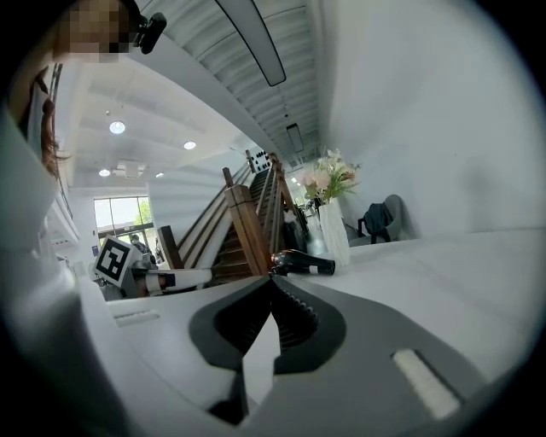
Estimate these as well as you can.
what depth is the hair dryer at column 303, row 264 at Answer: 40.3 cm, roughly.
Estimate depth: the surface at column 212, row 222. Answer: It's 253.6 cm away.
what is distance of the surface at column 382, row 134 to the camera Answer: It's roughly 71.7 cm from the lens.
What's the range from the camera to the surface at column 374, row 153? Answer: 95.9 cm.
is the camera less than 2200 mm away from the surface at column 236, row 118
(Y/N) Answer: Y
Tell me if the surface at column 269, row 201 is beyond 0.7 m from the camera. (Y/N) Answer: Y
